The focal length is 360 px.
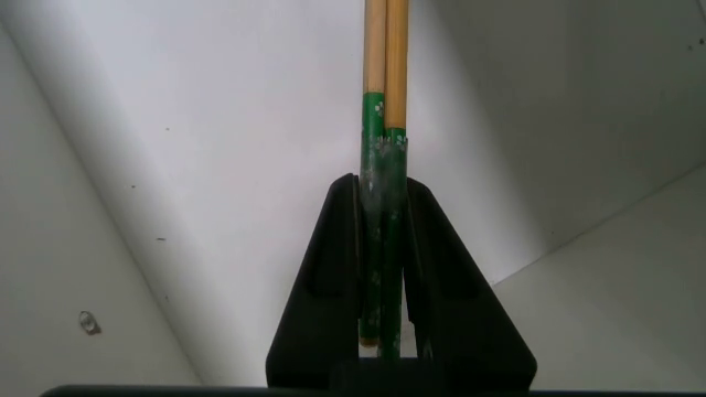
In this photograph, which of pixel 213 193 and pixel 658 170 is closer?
pixel 213 193

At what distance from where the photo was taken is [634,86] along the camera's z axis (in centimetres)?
25.0

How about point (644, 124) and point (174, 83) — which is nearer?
point (174, 83)

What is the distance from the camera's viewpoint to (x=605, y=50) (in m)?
0.247

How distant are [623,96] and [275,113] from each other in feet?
0.792

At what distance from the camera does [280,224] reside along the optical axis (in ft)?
0.640

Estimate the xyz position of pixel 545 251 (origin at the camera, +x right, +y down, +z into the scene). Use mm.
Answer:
(130, 36, 238)

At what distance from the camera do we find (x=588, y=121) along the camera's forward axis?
24.5 cm

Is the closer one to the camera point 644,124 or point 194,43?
point 194,43

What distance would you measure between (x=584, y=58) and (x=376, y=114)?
8.38 inches

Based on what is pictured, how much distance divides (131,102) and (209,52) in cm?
4.7

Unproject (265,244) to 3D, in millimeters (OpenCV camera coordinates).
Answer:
(-46, 25, 193)

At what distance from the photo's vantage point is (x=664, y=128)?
0.827ft

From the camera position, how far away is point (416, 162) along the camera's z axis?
0.721 ft

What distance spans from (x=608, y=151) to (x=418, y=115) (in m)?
0.142

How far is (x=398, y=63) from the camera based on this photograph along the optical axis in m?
0.118

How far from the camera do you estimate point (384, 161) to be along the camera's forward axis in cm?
11.2

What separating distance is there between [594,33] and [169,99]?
27.9 centimetres

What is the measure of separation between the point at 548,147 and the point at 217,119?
21.1cm

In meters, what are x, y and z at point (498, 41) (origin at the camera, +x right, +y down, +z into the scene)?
(0.097, -0.104, 0.234)

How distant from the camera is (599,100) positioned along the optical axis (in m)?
0.246
